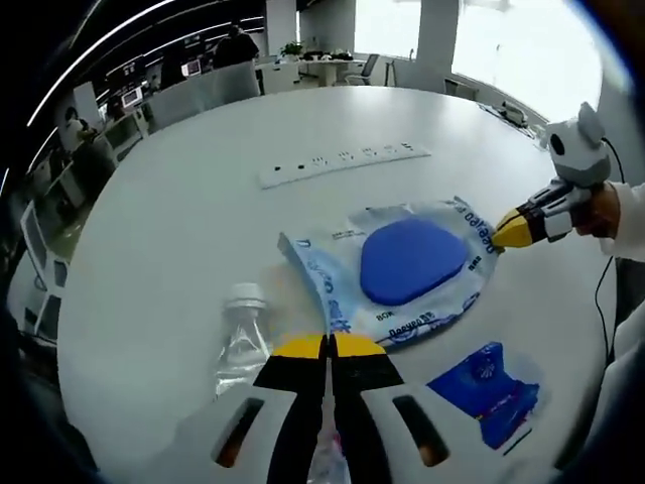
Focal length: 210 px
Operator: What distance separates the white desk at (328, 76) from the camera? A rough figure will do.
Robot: 269 centimeters.
